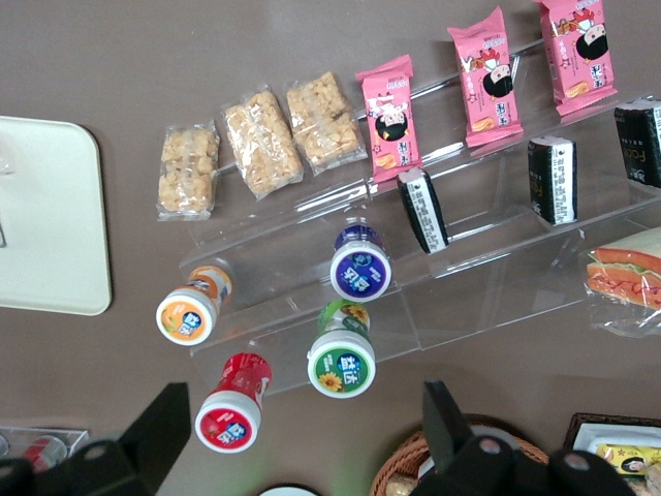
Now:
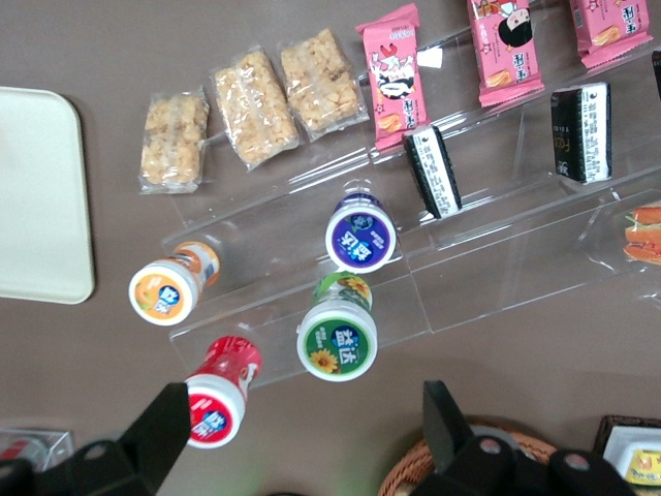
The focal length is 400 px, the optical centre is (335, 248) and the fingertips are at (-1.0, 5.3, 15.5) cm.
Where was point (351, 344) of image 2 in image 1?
[354, 368]
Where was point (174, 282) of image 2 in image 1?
[196, 308]
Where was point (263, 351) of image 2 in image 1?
[273, 365]
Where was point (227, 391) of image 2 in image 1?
[246, 404]
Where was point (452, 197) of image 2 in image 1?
[440, 236]
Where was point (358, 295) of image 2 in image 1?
[359, 322]
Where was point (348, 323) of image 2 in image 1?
[351, 351]
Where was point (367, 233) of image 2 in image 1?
[366, 268]
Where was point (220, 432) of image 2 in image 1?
[240, 440]
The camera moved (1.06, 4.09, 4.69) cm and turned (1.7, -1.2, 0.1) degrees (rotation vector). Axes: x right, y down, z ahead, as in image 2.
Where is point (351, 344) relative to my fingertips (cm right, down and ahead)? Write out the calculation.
Match in image 1: (354, 368)
Lens distortion: small
With the camera's turn undone = (354, 368) rotated by (-1.7, 1.2, -0.1) degrees = (363, 381)
Parallax in y = 381 − 344 = 37 px
Pixels from centre = 381 − 248 = 133 px
Depth = (focal length × move down − pixels from centre × move ahead) ÷ parallax = (400 × 4.09 − 133 × 4.69) ÷ 37 = (1636 − 623.77) ÷ 37 = 1012.23 ÷ 37 = 27.4 cm
Right of the camera = (x − centre x) × depth ÷ focal length = (351 − 335) × 27.4 ÷ 400 = 1.1 cm
Down from the camera = (y − centre y) × depth ÷ focal length = (344 − 248) × 27.4 ÷ 400 = 6.6 cm
Offset = (right, down, depth) − fingertips = (1.1, 6.6, 27.4) − (-1.0, 5.3, 15.5) = (2.1, 1.3, 11.9) cm
Between the fingers? no
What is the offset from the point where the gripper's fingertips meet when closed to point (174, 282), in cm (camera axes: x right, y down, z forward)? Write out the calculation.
Match in image 1: (196, 308)
Lens distortion: small
With the camera's turn undone = (196, 308) rotated by (-1.7, 1.2, -0.1) degrees = (205, 320)
Parallax in y = 320 − 282 = 38 px
Pixels from centre = 320 − 248 = 72 px
Depth = (focal length × move down − pixels from centre × move ahead) ÷ parallax = (400 × 4.09 − 72 × 4.69) ÷ 38 = (1636 − 337.68) ÷ 38 = 1298.32 ÷ 38 = 34.2 cm
Right of the camera = (x − centre x) × depth ÷ focal length = (174 − 335) × 34.2 ÷ 400 = -13.8 cm
Down from the camera = (y − centre y) × depth ÷ focal length = (282 − 248) × 34.2 ÷ 400 = 2.9 cm
Offset = (right, down, depth) − fingertips = (-13.8, 2.9, 34.2) − (-1.0, 5.3, 15.5) = (-12.8, -2.4, 18.7) cm
Between the fingers? no
